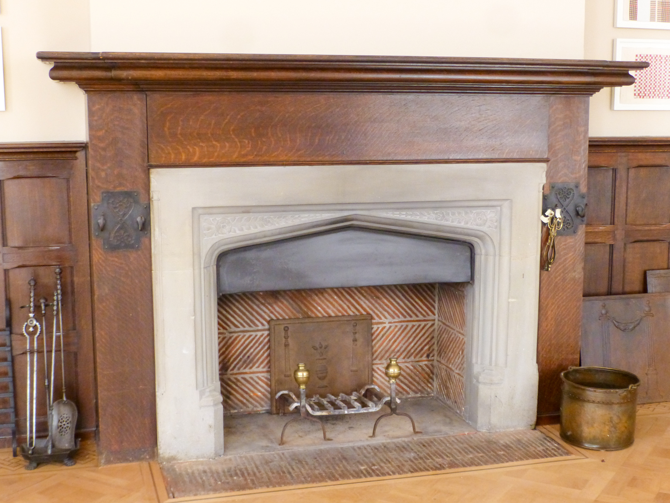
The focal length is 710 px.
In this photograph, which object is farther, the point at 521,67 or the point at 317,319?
the point at 317,319

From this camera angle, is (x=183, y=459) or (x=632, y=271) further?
(x=632, y=271)

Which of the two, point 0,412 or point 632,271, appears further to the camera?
point 632,271

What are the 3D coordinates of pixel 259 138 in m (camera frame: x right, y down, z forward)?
(-0.37, -0.55, 3.46)

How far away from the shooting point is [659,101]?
440 centimetres

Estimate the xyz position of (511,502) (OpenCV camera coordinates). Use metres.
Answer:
(0.80, 1.14, 3.22)

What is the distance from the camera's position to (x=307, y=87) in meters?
3.43

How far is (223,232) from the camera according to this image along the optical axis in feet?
11.6

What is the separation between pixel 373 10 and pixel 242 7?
0.66 meters

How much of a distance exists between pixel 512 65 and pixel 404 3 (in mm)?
635

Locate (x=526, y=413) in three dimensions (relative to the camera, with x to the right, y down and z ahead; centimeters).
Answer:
(109, 92, 401)

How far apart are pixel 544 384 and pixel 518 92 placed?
5.40 feet

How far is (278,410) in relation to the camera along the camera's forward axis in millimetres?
4242

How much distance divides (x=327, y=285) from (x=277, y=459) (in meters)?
0.94

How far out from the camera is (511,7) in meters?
3.70

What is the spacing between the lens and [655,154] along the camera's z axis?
445 cm

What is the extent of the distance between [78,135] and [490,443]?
2739 millimetres

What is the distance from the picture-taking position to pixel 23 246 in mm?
3688

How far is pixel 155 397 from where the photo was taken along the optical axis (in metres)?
3.56

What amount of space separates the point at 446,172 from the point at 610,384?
1.57 metres

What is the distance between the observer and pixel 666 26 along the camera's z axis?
4.32 meters
